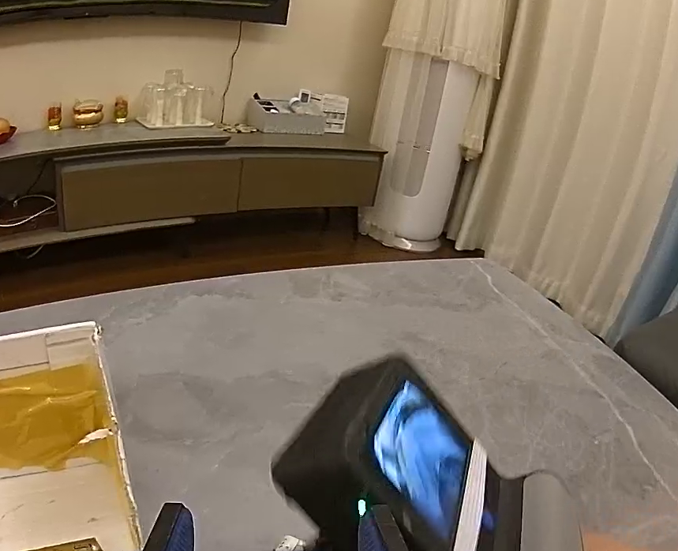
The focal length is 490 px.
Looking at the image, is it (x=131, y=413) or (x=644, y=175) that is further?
(x=644, y=175)

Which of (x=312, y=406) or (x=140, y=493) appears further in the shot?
(x=312, y=406)

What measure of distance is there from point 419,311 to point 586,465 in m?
0.28

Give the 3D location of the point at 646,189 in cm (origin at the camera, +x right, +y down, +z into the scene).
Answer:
(109.5, -37.3, 147.3)

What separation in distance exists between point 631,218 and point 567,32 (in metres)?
0.77

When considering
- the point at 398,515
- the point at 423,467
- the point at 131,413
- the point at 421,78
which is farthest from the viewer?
the point at 421,78

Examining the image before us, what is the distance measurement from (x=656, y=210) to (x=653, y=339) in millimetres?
706

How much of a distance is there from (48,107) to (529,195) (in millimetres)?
1844

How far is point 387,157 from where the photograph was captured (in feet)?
6.33

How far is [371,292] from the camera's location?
63.5cm

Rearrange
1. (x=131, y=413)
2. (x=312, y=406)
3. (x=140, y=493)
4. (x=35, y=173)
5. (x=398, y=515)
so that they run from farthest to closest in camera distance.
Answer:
(x=35, y=173)
(x=312, y=406)
(x=131, y=413)
(x=140, y=493)
(x=398, y=515)

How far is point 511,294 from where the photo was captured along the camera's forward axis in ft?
2.45

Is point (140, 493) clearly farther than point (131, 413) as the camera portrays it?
No

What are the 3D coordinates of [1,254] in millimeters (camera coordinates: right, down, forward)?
(-1123, -134, 1367)

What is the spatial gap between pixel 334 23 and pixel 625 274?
4.877ft

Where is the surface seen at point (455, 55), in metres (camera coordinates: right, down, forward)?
(0.449, -0.847, 1.674)

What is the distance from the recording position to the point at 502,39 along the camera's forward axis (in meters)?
1.75

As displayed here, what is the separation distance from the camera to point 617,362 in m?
0.63

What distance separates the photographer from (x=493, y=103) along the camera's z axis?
6.259 feet

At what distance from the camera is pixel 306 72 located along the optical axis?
6.281 feet

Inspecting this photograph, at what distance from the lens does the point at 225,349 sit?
1.511ft

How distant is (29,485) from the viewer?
0.870 ft

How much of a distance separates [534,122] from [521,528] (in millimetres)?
1970
